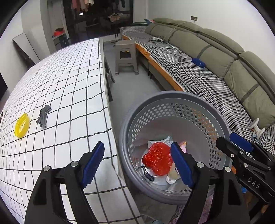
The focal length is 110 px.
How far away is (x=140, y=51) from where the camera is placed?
4.276 feet

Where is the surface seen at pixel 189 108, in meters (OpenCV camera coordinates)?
(0.153, -0.019, 0.284)

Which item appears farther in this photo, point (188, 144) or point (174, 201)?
point (188, 144)

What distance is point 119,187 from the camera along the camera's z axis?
112 millimetres

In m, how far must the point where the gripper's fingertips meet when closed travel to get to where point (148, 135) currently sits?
0.226

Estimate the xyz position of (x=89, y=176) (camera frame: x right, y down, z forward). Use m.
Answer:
(-0.039, 0.050, 0.069)

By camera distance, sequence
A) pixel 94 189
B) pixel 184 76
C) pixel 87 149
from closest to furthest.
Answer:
pixel 94 189 → pixel 87 149 → pixel 184 76

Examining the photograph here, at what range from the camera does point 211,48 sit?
0.863 metres

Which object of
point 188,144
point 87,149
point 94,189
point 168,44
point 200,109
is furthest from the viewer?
point 168,44

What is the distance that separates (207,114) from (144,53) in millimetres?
1261

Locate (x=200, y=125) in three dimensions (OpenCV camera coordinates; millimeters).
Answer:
(194, 32, 284)

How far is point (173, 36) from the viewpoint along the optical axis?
1338 mm

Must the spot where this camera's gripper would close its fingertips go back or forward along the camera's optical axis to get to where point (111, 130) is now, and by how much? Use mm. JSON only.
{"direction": "forward", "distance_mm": 37}

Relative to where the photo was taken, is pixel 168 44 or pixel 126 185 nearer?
pixel 126 185

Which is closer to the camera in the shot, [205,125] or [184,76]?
[205,125]

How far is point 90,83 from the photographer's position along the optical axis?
0.822 feet

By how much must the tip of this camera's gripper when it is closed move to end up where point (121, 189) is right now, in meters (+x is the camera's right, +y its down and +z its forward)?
(-0.020, 0.059, -0.021)

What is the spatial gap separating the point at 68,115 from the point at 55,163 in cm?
10.5

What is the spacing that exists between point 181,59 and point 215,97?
62.9 cm

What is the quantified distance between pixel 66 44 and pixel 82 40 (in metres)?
0.639

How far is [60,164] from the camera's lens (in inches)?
5.11

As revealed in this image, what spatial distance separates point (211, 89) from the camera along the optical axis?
2.268 ft

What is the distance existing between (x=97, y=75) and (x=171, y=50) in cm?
128.5

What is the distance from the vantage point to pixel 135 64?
1490mm

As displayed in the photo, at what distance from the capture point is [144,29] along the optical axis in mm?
2058

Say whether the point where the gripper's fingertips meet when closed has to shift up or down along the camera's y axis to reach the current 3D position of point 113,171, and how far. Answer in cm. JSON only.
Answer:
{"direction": "down", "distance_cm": 4.1}

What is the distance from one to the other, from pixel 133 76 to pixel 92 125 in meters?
1.505
